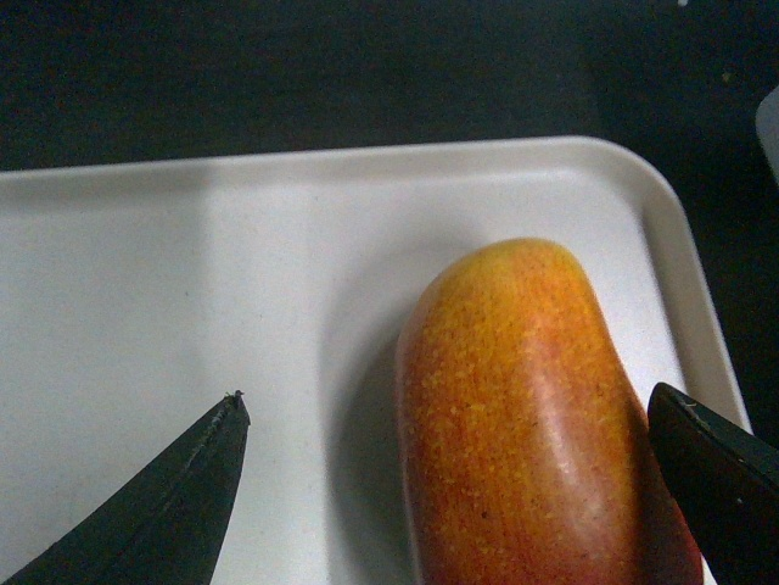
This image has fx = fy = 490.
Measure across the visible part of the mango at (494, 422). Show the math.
Real size ≈ 5.1 cm
Edge pixels: (400, 432), (642, 408)
Size in the image = sqrt((642 - 400)^2 + (432 - 408)^2) = 243 px
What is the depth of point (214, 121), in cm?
17.7
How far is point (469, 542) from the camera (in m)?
0.089
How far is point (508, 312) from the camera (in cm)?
10.0
